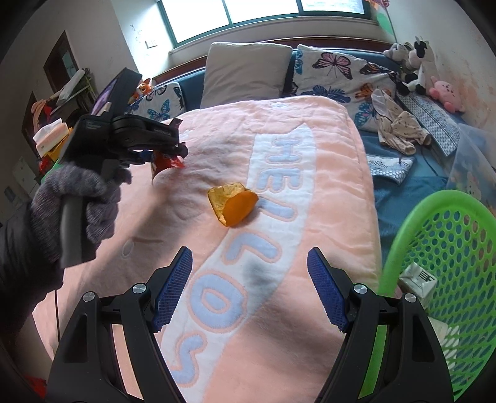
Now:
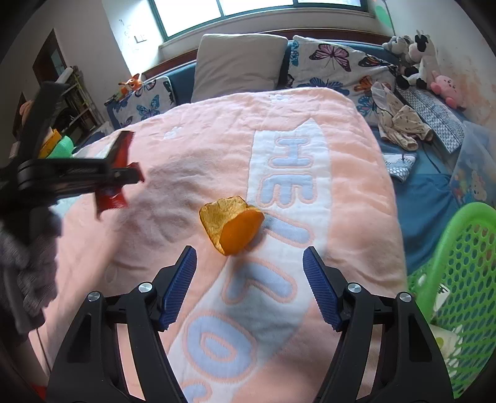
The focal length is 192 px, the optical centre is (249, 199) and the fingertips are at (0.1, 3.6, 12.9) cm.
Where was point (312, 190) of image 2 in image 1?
[299, 179]
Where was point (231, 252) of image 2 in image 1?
[231, 225]
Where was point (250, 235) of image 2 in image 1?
[246, 210]
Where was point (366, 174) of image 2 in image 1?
[345, 167]
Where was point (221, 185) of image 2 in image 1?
[226, 176]
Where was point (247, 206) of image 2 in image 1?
[245, 189]
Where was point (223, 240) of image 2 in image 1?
[225, 212]
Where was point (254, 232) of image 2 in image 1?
[250, 209]
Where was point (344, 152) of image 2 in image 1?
[328, 150]
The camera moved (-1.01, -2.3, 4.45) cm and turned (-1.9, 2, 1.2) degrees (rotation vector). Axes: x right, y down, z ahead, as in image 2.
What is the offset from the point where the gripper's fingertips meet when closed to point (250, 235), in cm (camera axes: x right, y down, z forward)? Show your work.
In image 1: (246, 210)
Lens distortion: small
With the camera's turn undone = (246, 210) rotated by (1.9, -2, -1.2) degrees = (239, 204)
Shift in y = 204 − 235 = -31 px
Pixels from centre = 204 − 199 = 5 px
Depth = (focal length × move down − pixels from centre × move ahead) ÷ shift = (192 × (-2.3) − 5 × 4.45) ÷ (-31) = (-441.6 − 22.25) ÷ (-31) = -463.85 ÷ (-31) = 15.0 cm
Right of the camera = (x − centre x) × depth ÷ focal length = (250 − 249) × 15.0 ÷ 192 = 0.1 cm
Down from the camera = (y − centre y) × depth ÷ focal length = (235 − 199) × 15.0 ÷ 192 = 2.8 cm
From the fingertips = (right, down, depth) − fingertips = (0.1, 2.8, 15.0) − (0.1, 3.6, 12.9) = (0.0, -0.8, 2.1) cm
Is that point where the fingertips would close? no
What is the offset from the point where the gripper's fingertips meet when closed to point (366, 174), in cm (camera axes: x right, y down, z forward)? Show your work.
In image 1: (345, 167)
Lens distortion: too large to triangulate
Estimated depth ≈ 16.7 cm
Right of the camera ≈ 11.8 cm
Down from the camera ≈ -2.6 cm
From the fingertips = (right, down, depth) − fingertips = (11.8, -2.6, 16.7) − (0.1, 3.6, 12.9) = (11.7, -6.2, 3.8) cm
Is that point where the fingertips would close? no
